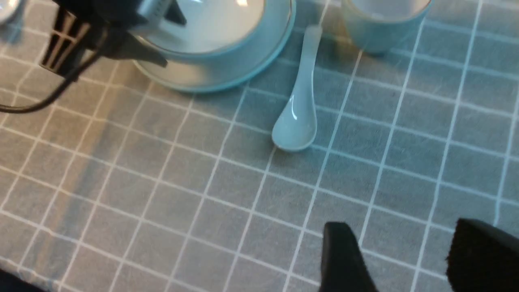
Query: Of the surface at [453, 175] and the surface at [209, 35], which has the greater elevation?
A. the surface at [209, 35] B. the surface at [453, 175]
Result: A.
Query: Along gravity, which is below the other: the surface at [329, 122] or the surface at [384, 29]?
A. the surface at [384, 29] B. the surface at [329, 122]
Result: B.
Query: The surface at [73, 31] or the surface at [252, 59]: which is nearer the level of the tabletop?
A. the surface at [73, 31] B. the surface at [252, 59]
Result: B.
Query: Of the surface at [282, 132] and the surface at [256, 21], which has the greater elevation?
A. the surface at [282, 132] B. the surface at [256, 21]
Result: B.
